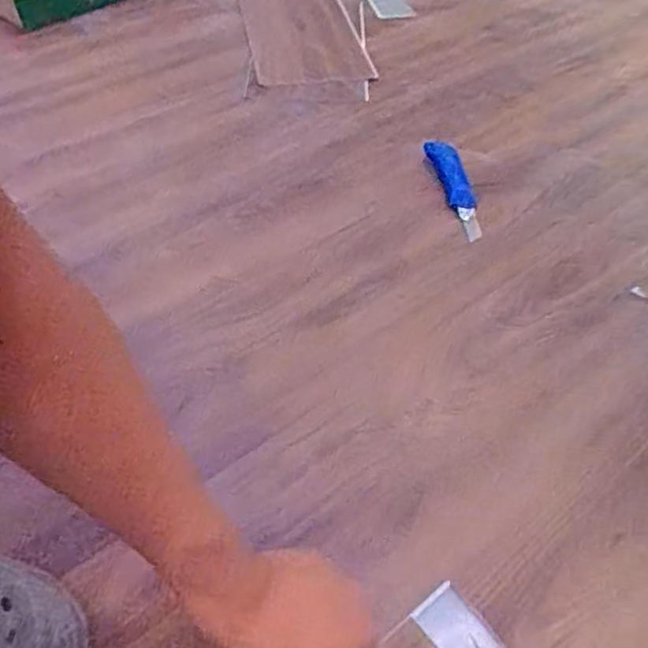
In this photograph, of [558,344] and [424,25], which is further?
[424,25]

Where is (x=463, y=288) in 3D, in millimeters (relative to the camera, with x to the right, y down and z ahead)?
(150, -38, 677)

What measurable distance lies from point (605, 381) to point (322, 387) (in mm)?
264

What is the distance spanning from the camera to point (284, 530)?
0.497 meters

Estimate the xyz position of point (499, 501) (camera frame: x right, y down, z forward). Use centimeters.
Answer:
(14.4, 14.6, 51.9)

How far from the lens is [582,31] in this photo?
1.015 m

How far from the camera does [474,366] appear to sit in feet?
1.991

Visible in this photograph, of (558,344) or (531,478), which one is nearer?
(531,478)

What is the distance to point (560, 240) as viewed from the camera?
2.398 ft

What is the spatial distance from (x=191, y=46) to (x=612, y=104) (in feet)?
2.172

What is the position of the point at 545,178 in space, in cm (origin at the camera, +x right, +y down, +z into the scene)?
(27.7, -18.2, 78.9)

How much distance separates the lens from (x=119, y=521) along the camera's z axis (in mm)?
337

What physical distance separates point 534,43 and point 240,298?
68.2cm

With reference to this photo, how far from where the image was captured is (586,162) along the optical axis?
0.813m

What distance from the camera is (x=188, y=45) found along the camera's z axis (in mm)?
1046

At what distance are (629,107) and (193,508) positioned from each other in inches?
33.59

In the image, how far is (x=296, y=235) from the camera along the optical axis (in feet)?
2.372

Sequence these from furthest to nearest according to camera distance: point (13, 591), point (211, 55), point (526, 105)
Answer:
point (211, 55), point (526, 105), point (13, 591)

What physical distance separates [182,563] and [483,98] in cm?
79.9

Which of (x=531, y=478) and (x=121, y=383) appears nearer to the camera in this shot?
(x=121, y=383)

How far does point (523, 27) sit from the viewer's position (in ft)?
3.402

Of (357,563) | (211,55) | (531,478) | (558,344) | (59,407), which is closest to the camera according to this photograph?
(59,407)

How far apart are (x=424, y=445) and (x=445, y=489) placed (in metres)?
0.043
